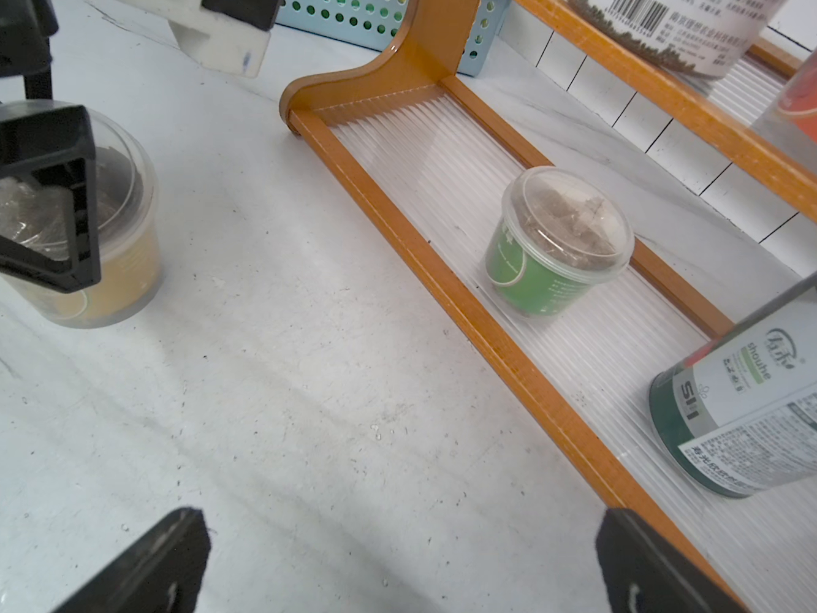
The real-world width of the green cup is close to 8.5cm.
